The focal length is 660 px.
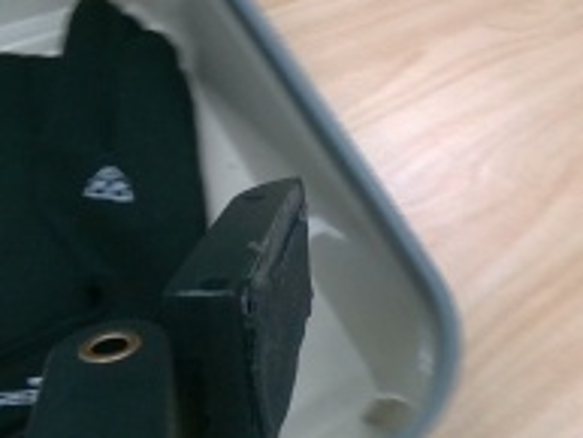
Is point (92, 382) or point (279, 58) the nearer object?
point (92, 382)

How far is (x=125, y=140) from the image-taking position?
0.885 feet

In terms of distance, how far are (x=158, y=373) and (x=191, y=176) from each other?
0.669ft

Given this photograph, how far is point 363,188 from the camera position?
0.648 feet

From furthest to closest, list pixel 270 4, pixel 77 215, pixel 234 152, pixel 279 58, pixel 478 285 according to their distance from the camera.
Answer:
pixel 270 4 → pixel 234 152 → pixel 478 285 → pixel 77 215 → pixel 279 58

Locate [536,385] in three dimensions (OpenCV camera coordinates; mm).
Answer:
(102, 69, 258)

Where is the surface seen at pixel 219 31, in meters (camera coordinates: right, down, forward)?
(-0.027, -0.073, 0.271)

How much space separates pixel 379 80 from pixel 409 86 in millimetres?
15

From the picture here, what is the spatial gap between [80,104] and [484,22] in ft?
0.69

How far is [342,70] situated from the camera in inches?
13.10

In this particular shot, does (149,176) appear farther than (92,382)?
Yes

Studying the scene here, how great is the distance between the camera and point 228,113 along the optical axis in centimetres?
30.3

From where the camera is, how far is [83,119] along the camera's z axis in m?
0.27

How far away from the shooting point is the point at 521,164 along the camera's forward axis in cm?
30.9

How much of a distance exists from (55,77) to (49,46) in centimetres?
5.6

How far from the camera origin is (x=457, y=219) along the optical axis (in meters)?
0.29

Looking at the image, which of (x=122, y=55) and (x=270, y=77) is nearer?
(x=270, y=77)

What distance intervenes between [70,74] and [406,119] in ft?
0.48

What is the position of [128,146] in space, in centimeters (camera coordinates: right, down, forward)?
(-6.0, -2.7, 26.9)

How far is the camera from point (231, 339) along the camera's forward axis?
0.08 metres

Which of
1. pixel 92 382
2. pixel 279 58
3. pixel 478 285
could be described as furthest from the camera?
pixel 478 285

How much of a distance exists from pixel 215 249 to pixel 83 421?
28mm

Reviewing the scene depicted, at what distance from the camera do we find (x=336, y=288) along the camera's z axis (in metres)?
0.26
